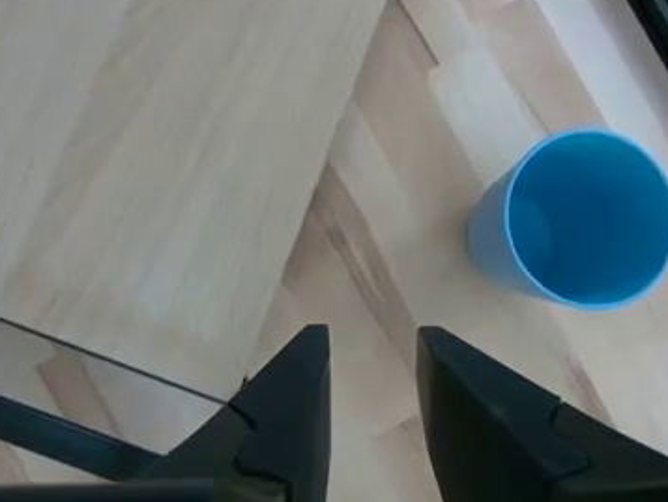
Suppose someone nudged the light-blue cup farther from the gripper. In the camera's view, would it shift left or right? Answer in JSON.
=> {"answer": "right"}
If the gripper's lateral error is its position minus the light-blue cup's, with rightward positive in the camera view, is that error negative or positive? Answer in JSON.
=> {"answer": "negative"}
